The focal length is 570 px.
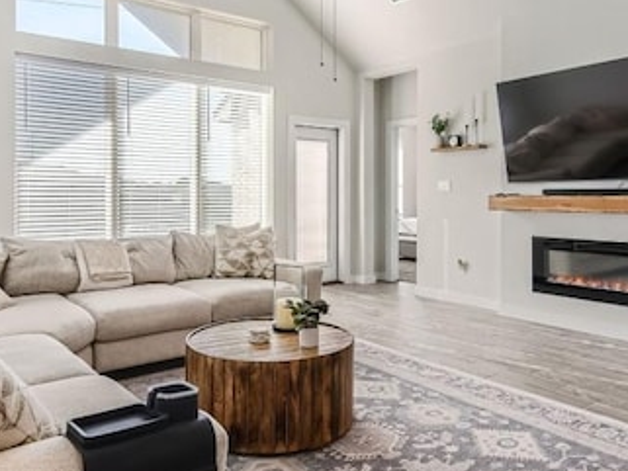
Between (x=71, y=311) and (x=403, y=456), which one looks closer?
(x=403, y=456)

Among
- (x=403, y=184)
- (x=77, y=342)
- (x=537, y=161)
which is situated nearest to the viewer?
(x=77, y=342)

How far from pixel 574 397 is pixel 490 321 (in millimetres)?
1942

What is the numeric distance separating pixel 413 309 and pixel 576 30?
2.99 m

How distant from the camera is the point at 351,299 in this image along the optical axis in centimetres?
636

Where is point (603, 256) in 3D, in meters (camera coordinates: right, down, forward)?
(2.46, 0.17, 4.97)

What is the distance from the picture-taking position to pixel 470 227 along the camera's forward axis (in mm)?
6126

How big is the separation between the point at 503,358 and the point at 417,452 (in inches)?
68.8

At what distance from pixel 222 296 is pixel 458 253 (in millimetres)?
3090

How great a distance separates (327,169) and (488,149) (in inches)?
87.7

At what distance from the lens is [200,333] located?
316 cm

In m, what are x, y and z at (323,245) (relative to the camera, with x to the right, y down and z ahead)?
(0.12, 0.11, 7.46)

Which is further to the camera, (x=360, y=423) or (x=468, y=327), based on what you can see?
(x=468, y=327)

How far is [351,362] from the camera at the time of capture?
9.53ft

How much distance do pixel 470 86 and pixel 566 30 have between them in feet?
3.81

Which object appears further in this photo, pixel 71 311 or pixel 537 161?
pixel 537 161

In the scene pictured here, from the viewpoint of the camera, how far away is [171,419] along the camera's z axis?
1444 millimetres

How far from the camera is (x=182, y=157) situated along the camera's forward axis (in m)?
5.98

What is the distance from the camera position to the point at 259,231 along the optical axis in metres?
5.01

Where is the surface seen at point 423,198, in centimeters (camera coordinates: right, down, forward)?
(126, -45, 664)

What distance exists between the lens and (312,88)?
22.9 ft

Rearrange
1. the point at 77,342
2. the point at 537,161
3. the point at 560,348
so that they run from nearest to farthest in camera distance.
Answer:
1. the point at 77,342
2. the point at 560,348
3. the point at 537,161

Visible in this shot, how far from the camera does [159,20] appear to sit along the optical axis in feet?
18.7
